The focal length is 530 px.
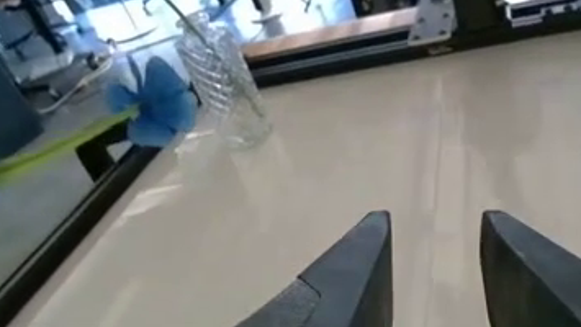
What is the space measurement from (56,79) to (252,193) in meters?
3.83

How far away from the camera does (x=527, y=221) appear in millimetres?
322

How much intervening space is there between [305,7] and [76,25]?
1860 mm

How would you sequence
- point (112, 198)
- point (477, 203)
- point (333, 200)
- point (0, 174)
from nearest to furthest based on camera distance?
point (0, 174) < point (477, 203) < point (333, 200) < point (112, 198)

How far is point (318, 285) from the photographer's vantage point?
0.244 feet

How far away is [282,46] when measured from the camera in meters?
0.76

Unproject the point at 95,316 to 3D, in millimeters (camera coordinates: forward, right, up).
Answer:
(414, -137, -109)

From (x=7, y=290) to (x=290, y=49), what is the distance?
405 mm

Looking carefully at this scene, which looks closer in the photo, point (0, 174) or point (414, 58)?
point (0, 174)

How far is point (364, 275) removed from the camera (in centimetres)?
7.6

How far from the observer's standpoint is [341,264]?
8.1cm

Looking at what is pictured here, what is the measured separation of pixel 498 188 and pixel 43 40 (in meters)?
4.45

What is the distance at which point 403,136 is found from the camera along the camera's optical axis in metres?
0.46

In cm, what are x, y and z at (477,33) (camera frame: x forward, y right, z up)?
(54.5, 20.1, 14.1)

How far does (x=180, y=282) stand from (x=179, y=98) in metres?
0.23

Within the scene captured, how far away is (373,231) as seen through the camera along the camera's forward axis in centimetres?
9.5

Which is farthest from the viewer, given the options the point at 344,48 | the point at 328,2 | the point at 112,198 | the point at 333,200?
the point at 328,2

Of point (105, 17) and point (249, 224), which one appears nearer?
point (249, 224)

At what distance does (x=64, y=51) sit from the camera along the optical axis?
421.6 centimetres

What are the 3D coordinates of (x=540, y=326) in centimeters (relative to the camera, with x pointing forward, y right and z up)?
(6.9, 3.5, -2.3)

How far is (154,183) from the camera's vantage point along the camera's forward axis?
1.818 feet

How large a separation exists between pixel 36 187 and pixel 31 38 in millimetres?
1934

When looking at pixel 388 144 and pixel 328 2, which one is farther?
pixel 328 2
